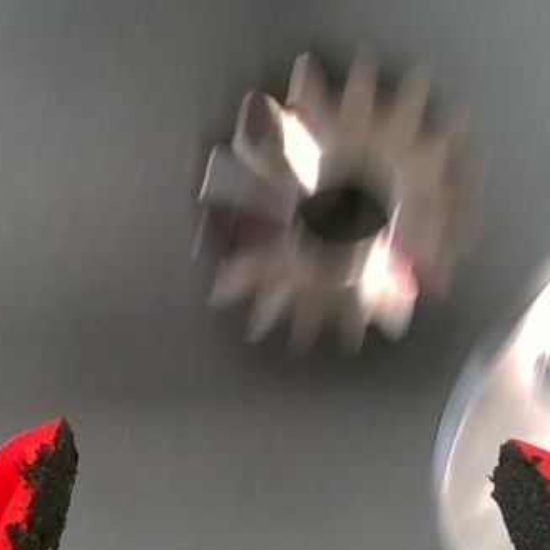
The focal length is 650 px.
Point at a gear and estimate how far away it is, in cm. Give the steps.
Position in the image: (340, 204)
Opposite edges: (203, 210), (474, 194)
Size in the image = sqrt((474 - 203)^2 + (210 - 194)^2) = 271 px
Actual size ≈ 4.9 cm
Depth = focal length * actual size / size in the image = 650 * 4.9 / 271 = 11.8 cm
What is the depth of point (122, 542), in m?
0.148
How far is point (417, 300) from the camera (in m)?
0.126
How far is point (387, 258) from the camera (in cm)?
12.1
